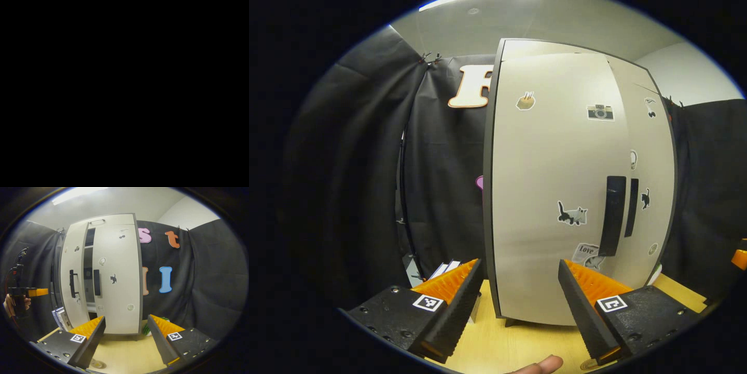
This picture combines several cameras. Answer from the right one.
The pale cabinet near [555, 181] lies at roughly 27.1 centimetres from the camera.
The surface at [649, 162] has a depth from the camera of 26.6 centimetres.
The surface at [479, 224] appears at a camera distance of 69.6 centimetres.
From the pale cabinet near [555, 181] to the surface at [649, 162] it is 26.2 centimetres.
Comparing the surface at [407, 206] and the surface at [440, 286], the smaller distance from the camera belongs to the surface at [440, 286].
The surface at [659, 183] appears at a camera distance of 26.4 centimetres.
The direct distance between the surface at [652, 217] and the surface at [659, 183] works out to 10.3 centimetres.
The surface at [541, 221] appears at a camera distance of 28.1 centimetres.
